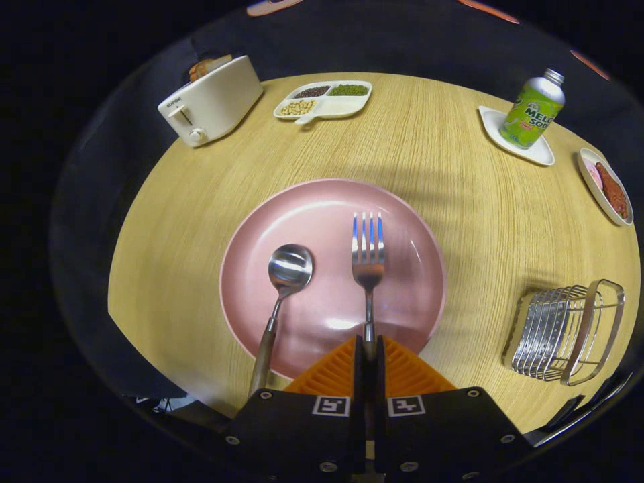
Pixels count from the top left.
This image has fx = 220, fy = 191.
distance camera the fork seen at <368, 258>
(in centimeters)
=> The camera sees the fork seen at <368, 258> at a depth of 18.1 cm.
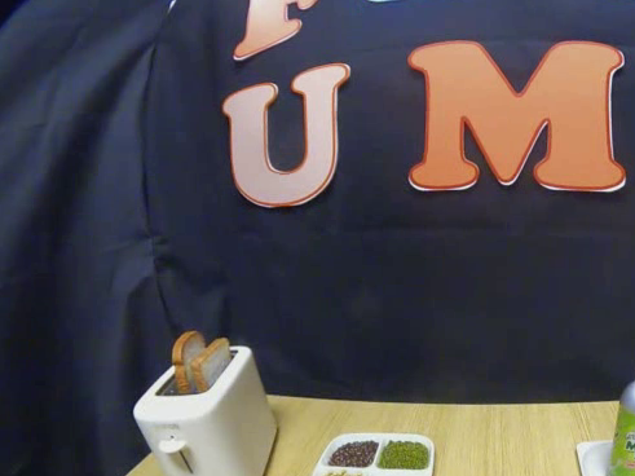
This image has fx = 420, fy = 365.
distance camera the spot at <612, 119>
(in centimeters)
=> The camera sees the spot at <612, 119> at a depth of 57.2 cm.
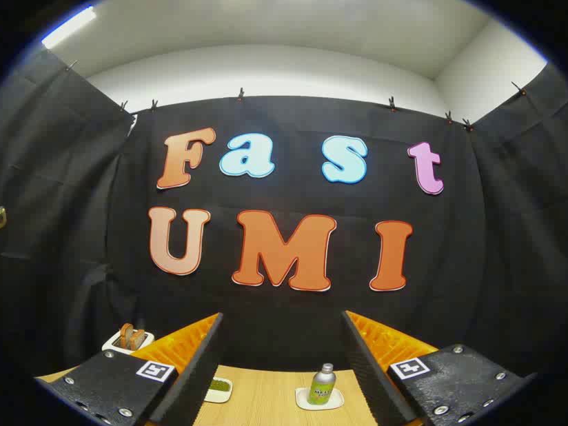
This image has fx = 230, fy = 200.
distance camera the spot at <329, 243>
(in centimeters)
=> The camera sees the spot at <329, 243> at a depth of 82.8 cm.
